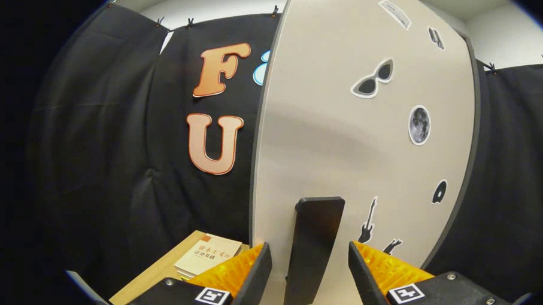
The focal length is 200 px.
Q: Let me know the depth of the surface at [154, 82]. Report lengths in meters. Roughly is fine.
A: around 0.89 meters
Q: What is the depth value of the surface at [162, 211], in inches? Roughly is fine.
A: around 35 inches
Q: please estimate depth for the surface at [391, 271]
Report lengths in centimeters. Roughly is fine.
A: around 8 centimeters
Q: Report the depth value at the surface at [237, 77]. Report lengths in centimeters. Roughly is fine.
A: around 76 centimeters
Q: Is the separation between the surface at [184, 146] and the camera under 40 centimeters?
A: no
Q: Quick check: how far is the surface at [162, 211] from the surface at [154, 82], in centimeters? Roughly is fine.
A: around 79 centimeters
